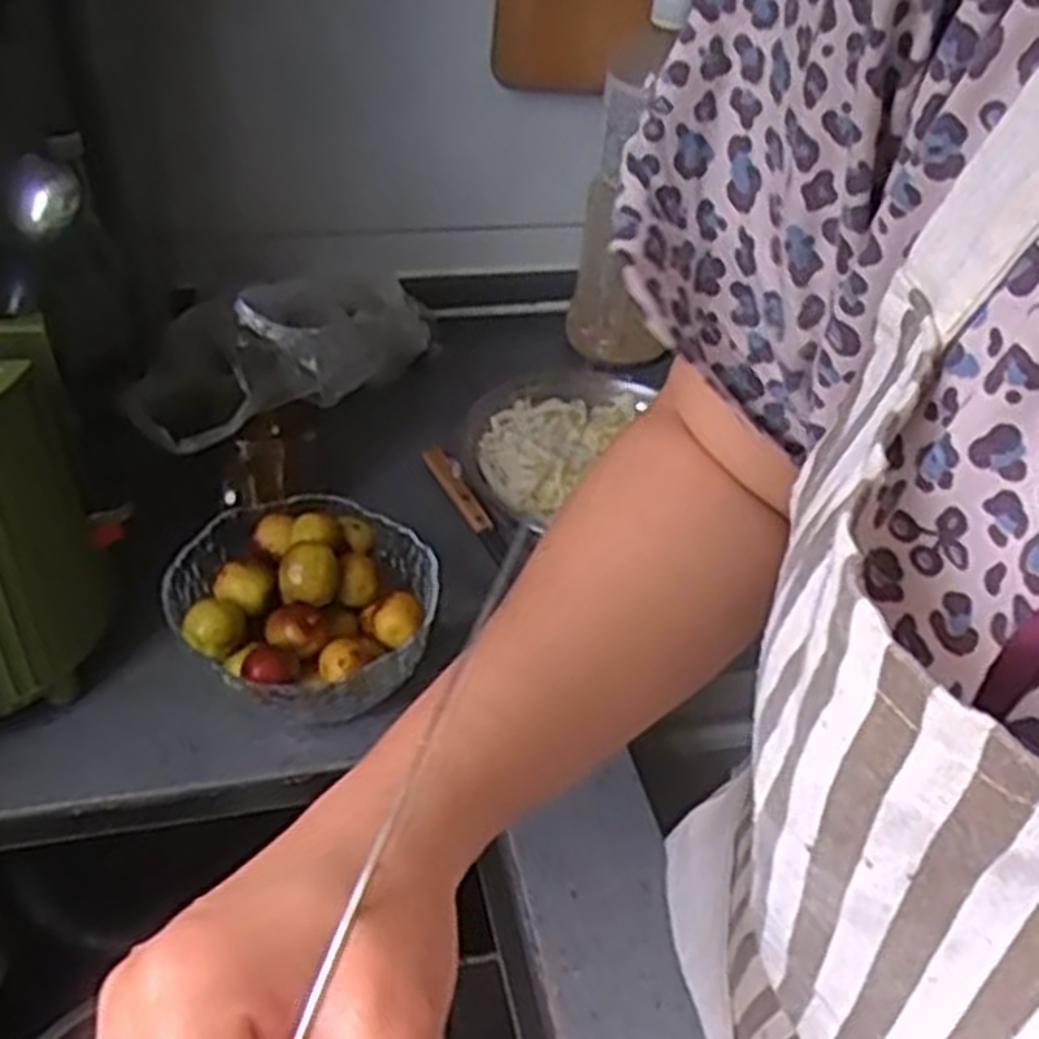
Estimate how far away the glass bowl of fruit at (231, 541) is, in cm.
65.9
